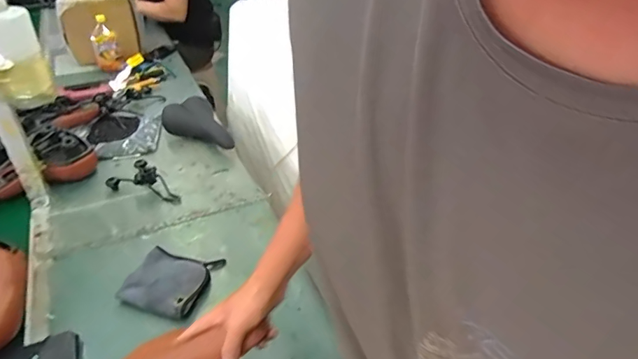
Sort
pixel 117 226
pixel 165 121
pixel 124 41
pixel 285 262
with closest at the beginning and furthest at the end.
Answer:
pixel 285 262
pixel 117 226
pixel 165 121
pixel 124 41

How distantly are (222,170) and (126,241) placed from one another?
314mm

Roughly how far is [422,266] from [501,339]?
0.051 metres

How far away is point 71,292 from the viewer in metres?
0.885

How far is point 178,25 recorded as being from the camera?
6.750ft

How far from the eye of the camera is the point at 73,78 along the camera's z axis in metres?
1.724

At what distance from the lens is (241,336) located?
24.06 inches

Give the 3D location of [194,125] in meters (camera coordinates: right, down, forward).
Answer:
(-0.374, -0.162, 1.328)

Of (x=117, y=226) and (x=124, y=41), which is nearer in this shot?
(x=117, y=226)

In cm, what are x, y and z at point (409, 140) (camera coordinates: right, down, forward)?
(4.6, -2.0, 22.2)

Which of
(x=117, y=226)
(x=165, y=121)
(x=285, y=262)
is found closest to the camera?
(x=285, y=262)

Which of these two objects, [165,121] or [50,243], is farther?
[165,121]

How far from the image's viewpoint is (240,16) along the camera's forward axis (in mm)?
1442

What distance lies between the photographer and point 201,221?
1.056 m

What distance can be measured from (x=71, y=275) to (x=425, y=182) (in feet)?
3.031

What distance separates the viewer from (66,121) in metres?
1.297

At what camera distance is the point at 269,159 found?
1454 millimetres

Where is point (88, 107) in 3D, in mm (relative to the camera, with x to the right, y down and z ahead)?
(-724, -226, 1384)

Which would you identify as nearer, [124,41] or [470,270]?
[470,270]

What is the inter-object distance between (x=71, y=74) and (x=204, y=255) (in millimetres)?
1185

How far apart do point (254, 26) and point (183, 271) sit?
87.4 centimetres

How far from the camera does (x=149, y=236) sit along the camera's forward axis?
1.016 metres

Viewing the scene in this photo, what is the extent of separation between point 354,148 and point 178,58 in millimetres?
1660
